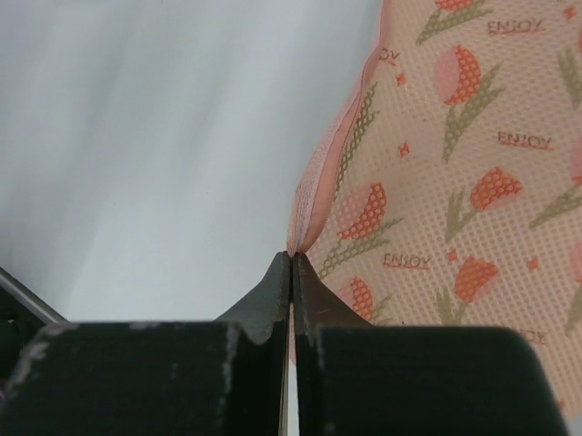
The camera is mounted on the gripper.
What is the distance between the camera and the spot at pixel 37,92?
13.9 inches.
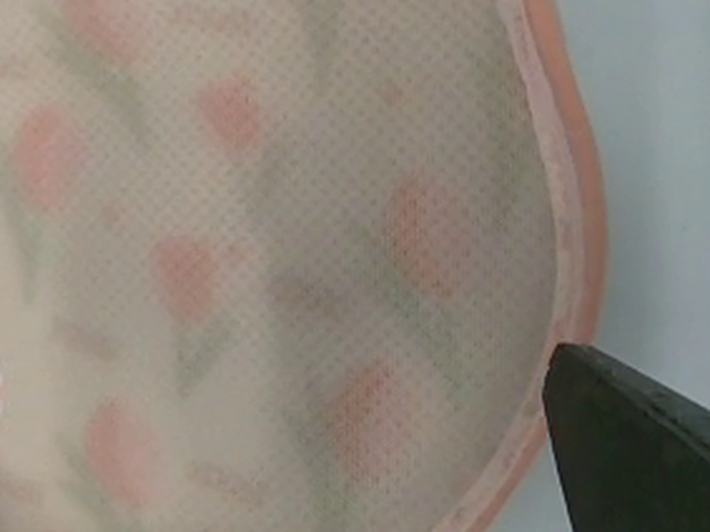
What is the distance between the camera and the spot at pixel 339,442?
9.4 inches.
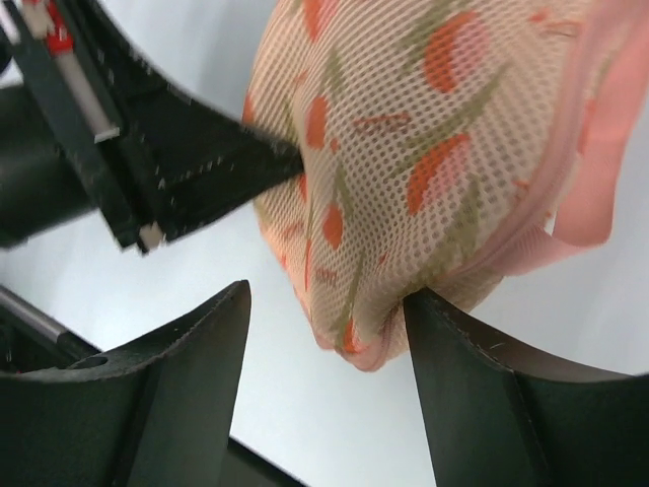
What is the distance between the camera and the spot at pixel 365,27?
6.2 inches.
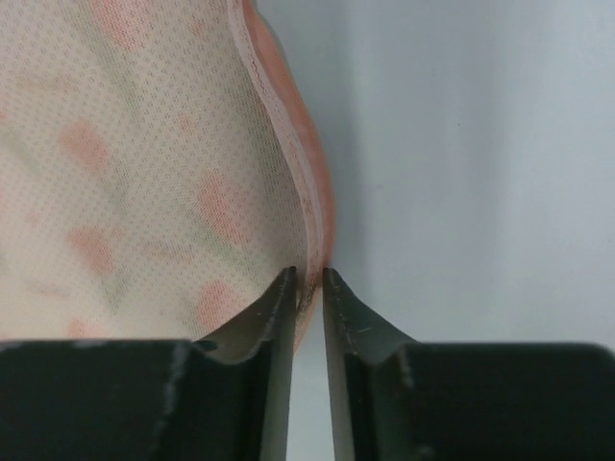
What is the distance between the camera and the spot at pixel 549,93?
4.6 inches.
